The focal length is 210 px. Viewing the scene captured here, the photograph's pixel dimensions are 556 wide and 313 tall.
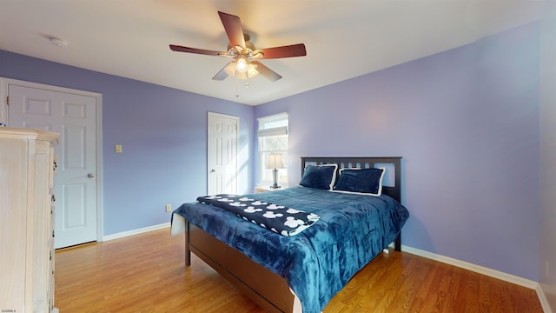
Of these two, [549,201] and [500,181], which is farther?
[500,181]

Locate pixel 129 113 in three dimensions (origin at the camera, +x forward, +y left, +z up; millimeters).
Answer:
(3211, 2214, 643)

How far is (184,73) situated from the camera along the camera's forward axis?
300 cm

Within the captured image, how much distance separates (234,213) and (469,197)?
2395 mm

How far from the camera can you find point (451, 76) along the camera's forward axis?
2342mm

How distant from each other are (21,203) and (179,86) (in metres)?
3.06

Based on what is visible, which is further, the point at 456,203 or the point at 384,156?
the point at 384,156

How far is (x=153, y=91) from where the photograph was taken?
134 inches

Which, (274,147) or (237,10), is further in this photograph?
(274,147)

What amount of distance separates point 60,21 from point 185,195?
2.67m

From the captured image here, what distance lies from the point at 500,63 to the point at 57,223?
5.21m

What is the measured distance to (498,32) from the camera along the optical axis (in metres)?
2.04

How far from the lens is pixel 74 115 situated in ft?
9.18

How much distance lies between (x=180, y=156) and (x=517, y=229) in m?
4.33

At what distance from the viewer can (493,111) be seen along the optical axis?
82.3 inches

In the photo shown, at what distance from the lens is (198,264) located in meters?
2.32

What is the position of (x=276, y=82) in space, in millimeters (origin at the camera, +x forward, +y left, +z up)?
(3338, 20, 1154)

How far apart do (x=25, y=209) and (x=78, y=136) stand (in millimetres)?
2571

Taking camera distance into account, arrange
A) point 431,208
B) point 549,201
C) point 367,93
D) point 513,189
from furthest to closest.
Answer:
point 367,93 > point 431,208 > point 513,189 > point 549,201

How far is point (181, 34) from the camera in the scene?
2.07 m

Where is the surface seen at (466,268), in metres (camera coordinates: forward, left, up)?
(2.22, -1.95, -1.15)

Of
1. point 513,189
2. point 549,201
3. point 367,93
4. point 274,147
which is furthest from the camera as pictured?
point 274,147

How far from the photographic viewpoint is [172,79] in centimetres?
323
